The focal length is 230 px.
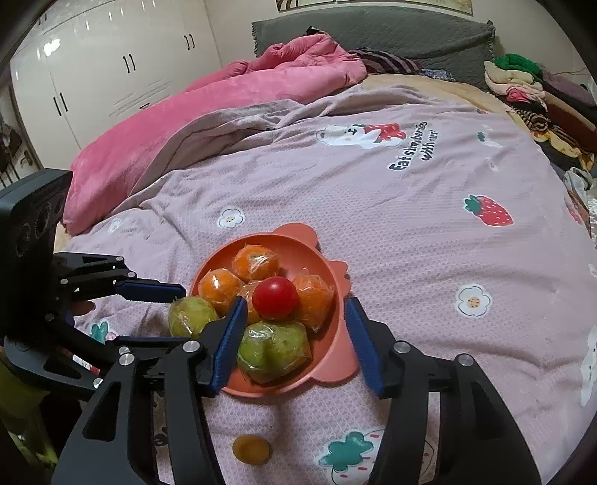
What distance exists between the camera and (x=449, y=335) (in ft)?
0.44

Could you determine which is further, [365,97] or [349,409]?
[365,97]

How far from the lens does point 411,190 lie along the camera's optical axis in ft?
0.82

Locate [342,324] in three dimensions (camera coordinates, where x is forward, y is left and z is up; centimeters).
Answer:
(15.4, -3.3, -5.7)

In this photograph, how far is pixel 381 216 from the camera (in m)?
0.23

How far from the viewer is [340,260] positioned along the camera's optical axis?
208 mm

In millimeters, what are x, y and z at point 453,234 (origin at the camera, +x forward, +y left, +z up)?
(194, -162, 11)

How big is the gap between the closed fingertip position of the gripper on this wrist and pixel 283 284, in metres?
0.02

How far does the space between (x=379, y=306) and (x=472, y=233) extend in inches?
5.37

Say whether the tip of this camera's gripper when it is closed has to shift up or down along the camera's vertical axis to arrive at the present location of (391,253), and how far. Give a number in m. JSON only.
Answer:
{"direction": "up", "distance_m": 0.029}

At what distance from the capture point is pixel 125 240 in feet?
0.96

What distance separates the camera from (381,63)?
1024 millimetres

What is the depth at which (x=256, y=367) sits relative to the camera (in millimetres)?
133

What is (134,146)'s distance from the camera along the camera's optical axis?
1.169ft

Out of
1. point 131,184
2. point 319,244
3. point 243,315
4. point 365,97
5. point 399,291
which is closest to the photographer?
point 243,315

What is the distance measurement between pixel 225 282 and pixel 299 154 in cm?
25.0

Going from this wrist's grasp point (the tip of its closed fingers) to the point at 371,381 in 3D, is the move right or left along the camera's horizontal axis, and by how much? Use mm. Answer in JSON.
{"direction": "right", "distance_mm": 27}

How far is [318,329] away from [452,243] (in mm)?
154

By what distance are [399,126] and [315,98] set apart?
0.31 metres

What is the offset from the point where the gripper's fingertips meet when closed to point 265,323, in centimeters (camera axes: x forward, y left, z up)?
(2.2, 2.2, -1.7)

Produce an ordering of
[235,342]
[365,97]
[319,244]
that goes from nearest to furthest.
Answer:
1. [235,342]
2. [319,244]
3. [365,97]

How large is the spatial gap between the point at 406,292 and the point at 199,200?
281 millimetres

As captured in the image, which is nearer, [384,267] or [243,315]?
[243,315]

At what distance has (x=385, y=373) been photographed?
0.07 meters

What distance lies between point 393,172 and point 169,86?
2.63 meters

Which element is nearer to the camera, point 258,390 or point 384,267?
point 258,390

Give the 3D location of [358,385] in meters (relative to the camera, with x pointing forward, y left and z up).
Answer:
(0.130, -0.043, -0.095)
